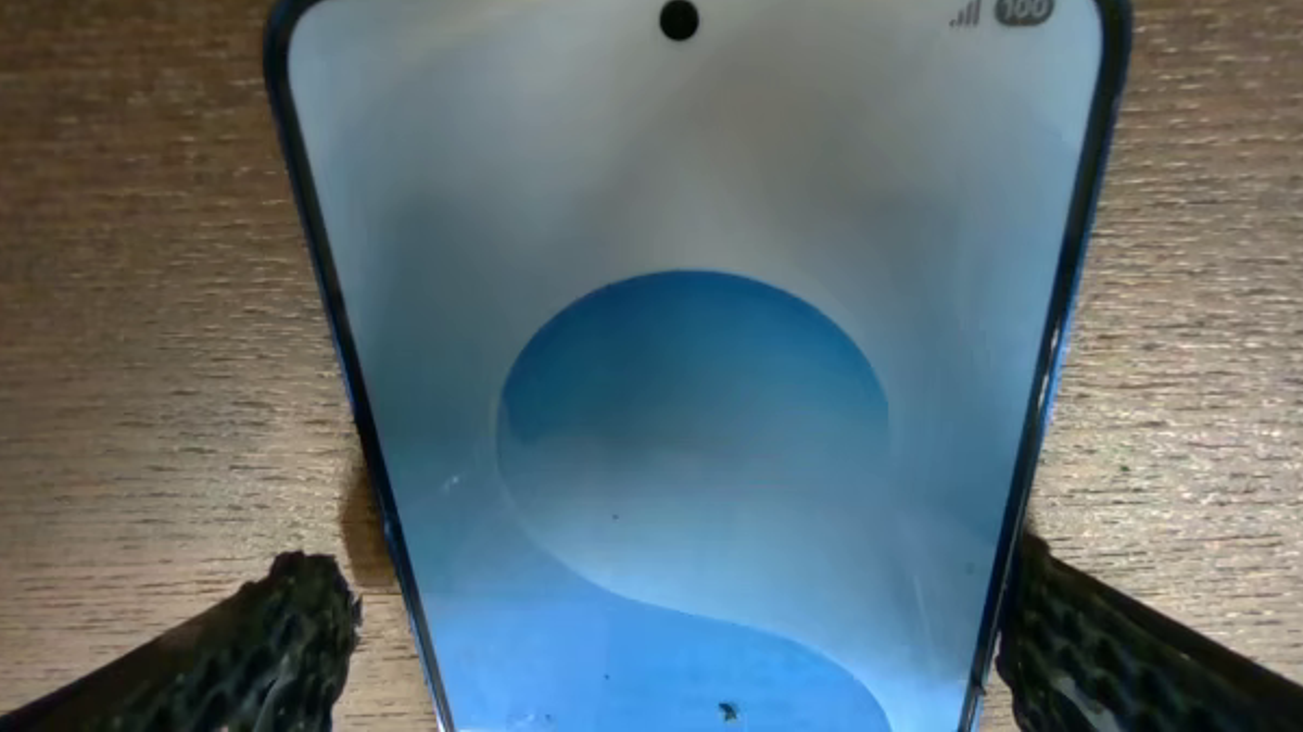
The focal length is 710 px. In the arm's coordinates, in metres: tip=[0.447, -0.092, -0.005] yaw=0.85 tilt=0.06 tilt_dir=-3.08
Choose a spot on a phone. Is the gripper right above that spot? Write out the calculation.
Phone: pixel (696, 179)
Going straight down, the gripper lands at: (673, 591)
Offset right in the picture ~ 0.002 m
Offset up in the picture ~ 0.057 m
Picture right, in the arm's axes = (cos(yaw), sin(yaw)) = (cos(0.85), sin(0.85)) = (0.660, 0.751)
Picture up, in the arm's axes = (-sin(yaw), cos(yaw)) = (-0.751, 0.660)
Move = offset right * picture right + offset up * picture up = 0.002 * (0.660, 0.751) + 0.057 * (-0.751, 0.660) = (-0.041, 0.039) m
Goal = tip + move = (0.447, -0.092) + (-0.041, 0.039) = (0.406, -0.053) m
Length of the move = sqrt((-0.041)**2 + 0.039**2) = 0.057 m
Lined up (within 0.02 m)? 0.057 >= 0.02, so no
